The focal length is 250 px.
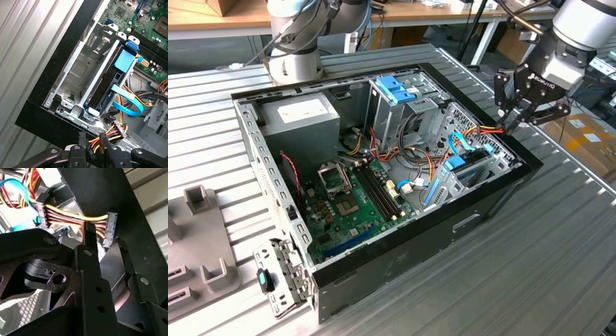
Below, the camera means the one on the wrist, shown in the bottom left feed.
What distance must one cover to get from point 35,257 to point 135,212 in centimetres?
9.0

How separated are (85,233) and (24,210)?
8.71 inches

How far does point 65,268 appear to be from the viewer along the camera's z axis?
11.1 centimetres

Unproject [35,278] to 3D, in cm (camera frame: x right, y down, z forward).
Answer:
(-2.1, 1.2, 10.8)

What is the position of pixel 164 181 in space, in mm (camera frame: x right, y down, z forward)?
(107, -93, 330)

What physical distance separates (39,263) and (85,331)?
43 millimetres

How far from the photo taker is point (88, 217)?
0.539 ft

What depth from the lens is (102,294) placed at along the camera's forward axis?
91mm

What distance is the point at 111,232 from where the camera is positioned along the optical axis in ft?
0.51

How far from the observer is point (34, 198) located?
176 millimetres

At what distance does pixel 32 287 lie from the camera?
109 mm

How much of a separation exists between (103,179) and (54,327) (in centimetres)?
11.1

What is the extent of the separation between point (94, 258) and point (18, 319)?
0.618 feet

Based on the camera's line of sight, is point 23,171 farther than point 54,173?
Yes

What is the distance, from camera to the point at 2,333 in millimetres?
242

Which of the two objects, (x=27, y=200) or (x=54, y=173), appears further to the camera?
(x=27, y=200)

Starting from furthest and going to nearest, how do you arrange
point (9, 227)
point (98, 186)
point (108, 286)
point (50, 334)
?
1. point (9, 227)
2. point (98, 186)
3. point (108, 286)
4. point (50, 334)

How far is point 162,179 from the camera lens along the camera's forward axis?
32.9 cm

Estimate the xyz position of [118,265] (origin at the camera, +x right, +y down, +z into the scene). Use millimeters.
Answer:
(19, 8, 140)

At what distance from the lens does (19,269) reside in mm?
104

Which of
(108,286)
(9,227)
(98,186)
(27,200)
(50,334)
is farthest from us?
(9,227)

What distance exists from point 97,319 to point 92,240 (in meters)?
0.07

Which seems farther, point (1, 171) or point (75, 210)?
point (1, 171)
